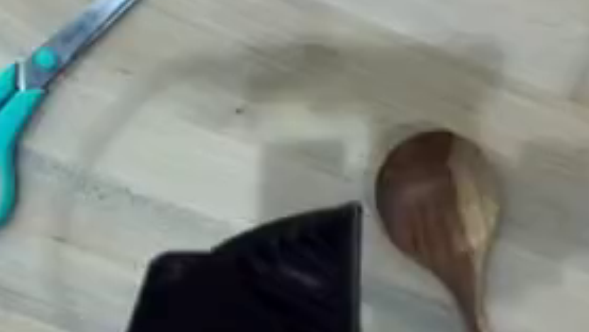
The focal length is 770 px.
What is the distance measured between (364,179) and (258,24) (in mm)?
108

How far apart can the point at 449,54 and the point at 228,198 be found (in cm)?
15.3

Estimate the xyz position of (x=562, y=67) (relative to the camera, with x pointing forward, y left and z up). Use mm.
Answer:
(438, -156, 58)

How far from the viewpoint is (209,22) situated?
0.45 m

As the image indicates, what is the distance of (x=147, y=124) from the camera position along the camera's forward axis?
45.2 cm

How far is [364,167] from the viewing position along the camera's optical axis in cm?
44.7

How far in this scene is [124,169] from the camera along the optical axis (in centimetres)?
45.5

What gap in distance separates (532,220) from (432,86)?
9.8 centimetres

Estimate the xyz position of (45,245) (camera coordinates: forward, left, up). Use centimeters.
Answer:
(45.9, 14.1, -4.6)

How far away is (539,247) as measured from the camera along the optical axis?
0.45 metres

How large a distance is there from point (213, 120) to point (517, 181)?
0.18 meters

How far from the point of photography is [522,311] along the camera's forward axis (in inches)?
17.63

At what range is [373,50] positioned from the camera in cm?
44.3

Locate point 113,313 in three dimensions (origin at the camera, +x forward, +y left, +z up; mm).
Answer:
(460, 103, -85)

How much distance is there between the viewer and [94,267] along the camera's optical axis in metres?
0.46

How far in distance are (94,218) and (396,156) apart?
17.7 cm

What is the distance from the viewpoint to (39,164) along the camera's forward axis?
1.499 ft

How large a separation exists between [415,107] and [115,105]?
0.563 ft
